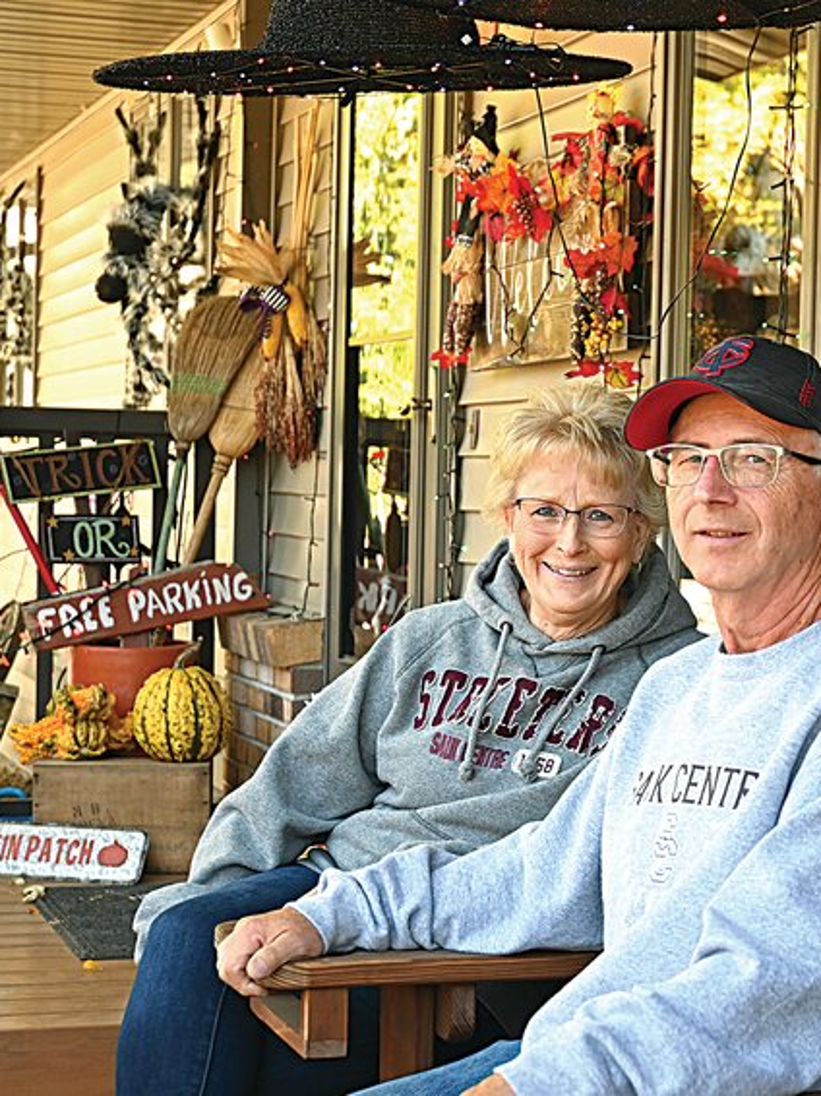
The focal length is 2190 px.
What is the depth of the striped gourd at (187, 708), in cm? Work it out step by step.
Endpoints: (129, 715), (231, 715)
Real size ~ 24.1 cm
Size in the image = 231 - 129 = 102 px
Distance = focal length * real size / size in the image = 2190 * 24.1 / 102 = 517.4 cm
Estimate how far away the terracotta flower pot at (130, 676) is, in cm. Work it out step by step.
Endpoints: (70, 655), (185, 652)
Real size ~ 28.4 cm
Size in the image = sqrt((185 - 70)**2 + (655 - 652)**2) = 115 px
Distance = focal length * real size / size in the image = 2190 * 28.4 / 115 = 540.8 cm
